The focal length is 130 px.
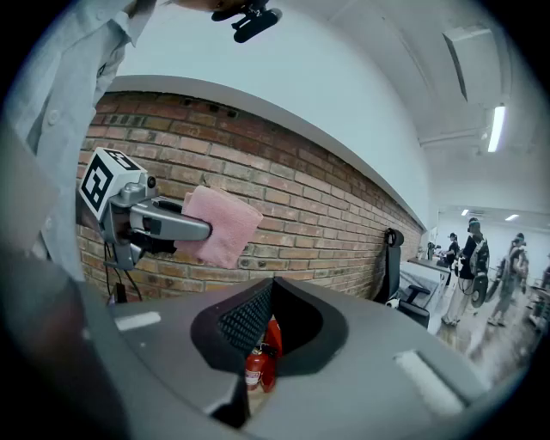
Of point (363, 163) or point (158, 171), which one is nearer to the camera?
point (158, 171)

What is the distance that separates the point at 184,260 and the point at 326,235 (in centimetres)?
69.2

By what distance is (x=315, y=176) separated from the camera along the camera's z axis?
2.061ft

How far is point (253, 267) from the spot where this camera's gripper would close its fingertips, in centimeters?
46.8

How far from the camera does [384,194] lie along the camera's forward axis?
967mm

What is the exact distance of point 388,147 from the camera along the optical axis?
2.308 feet

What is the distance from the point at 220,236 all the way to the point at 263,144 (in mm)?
473

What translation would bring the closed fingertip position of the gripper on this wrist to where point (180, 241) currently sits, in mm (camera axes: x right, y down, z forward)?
(-127, -19, 51)

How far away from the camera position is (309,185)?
61.8cm

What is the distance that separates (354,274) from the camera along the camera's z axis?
859 mm

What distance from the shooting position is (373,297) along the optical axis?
1118 mm

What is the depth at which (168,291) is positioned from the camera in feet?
1.282

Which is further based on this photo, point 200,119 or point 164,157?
point 200,119

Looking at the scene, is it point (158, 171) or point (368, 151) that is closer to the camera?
point (158, 171)

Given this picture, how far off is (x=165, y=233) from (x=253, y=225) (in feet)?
0.372

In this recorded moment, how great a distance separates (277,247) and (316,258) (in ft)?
0.849

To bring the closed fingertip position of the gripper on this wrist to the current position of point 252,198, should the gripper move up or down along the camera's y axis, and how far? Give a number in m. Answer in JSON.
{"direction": "up", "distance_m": 0.128}

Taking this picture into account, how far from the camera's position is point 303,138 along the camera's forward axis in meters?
0.581

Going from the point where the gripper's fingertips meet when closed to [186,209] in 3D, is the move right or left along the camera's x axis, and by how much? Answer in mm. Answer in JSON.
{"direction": "left", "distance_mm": 116}

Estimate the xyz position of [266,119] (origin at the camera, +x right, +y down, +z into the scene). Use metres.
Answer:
(-0.036, -0.398, 0.453)

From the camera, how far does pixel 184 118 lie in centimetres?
36.8

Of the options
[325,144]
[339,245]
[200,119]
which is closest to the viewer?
[200,119]

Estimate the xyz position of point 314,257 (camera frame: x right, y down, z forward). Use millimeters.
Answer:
(213, 220, 669)

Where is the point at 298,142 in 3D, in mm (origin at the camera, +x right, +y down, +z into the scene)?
(111, -362, 572)

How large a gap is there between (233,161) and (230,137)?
0.098 metres

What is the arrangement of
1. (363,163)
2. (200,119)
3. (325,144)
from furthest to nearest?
(363,163), (325,144), (200,119)

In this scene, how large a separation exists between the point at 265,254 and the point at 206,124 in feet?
1.947
